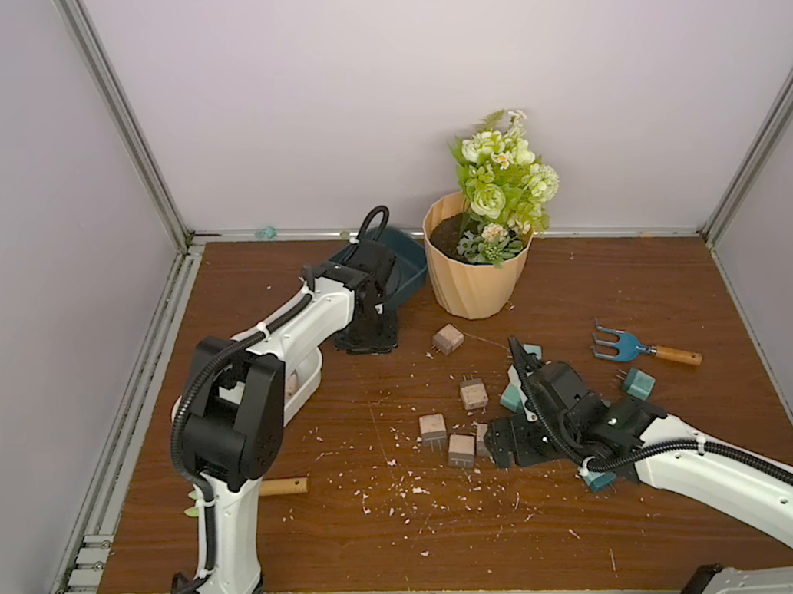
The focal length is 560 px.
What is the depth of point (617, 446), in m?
0.580
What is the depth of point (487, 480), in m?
0.885
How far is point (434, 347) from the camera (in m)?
1.031
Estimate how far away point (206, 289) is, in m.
1.163
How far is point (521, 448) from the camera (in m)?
0.747
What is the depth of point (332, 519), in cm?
85.3
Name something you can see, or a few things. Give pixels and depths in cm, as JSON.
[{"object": "blue garden rake wooden handle", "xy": [629, 347], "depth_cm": 104.7}, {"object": "peach ribbed flower pot", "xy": [469, 289], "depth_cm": 99.1}, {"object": "artificial green flower plant", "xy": [508, 189], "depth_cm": 91.9}]
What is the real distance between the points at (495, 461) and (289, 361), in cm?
34.2
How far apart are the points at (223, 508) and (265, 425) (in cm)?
12.2
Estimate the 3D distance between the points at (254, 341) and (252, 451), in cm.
10.7
